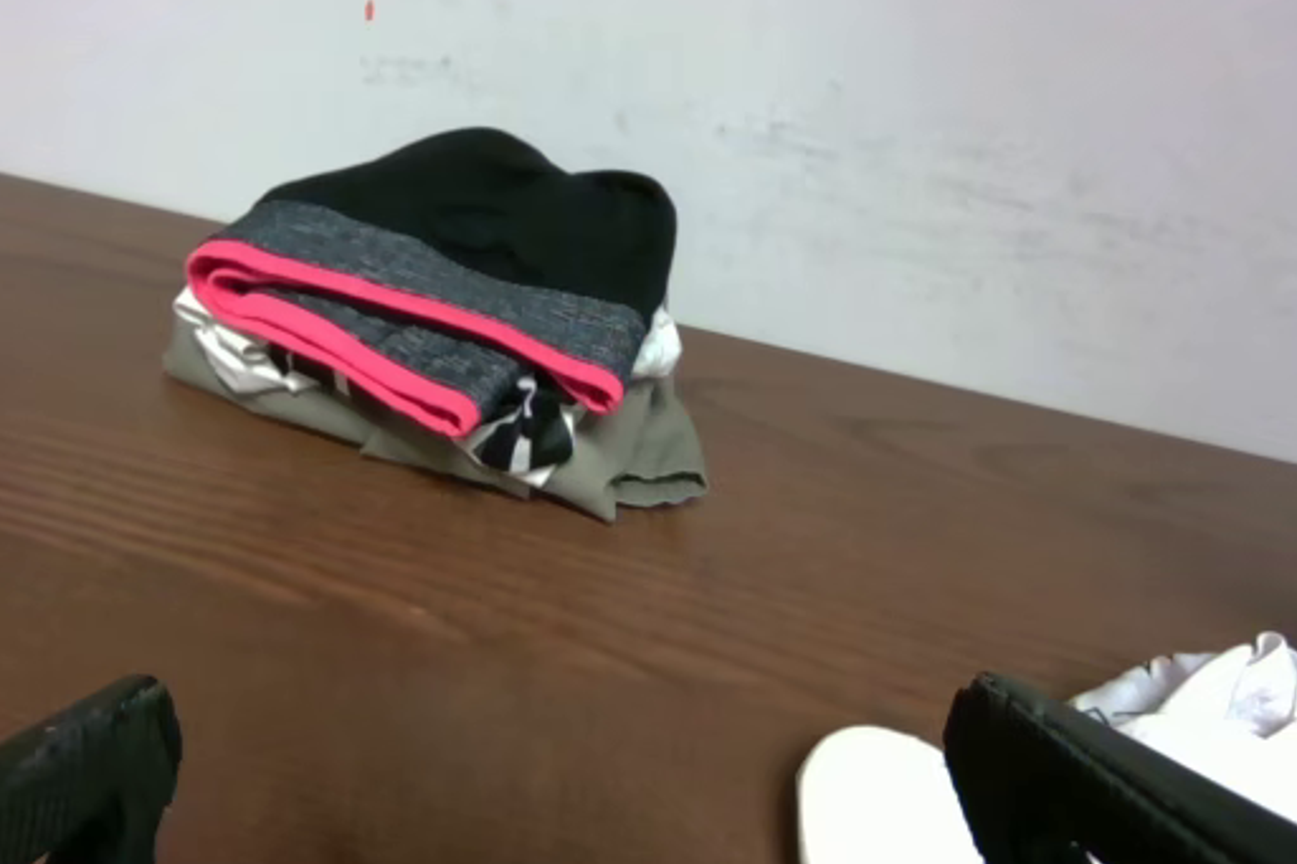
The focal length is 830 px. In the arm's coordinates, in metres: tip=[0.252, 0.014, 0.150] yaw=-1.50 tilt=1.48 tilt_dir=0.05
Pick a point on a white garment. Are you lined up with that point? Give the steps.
White garment: pixel (1224, 713)
Spot straight below the gripper: below the image
Error right in the image: about 0.275 m
Error up in the image: about 0.138 m
Image right, in the arm's axes = (cos(yaw), sin(yaw)) = (cos(-1.50), sin(-1.50)) = (0.071, -0.997)
Image up, in the arm's axes = (-sin(yaw), cos(yaw)) = (0.997, 0.071)
Move = error right * image right + error up * image up = 0.275 * (0.071, -0.997) + 0.138 * (0.997, 0.071) = (0.157, -0.264) m
Target = tip + move = (0.252, 0.014) + (0.157, -0.264) = (0.409, -0.250) m
Distance to move = sqrt(0.157^2 + (-0.264)^2) = 0.307 m
Lined up (within 0.02 m)? 0.307 >= 0.02, so no
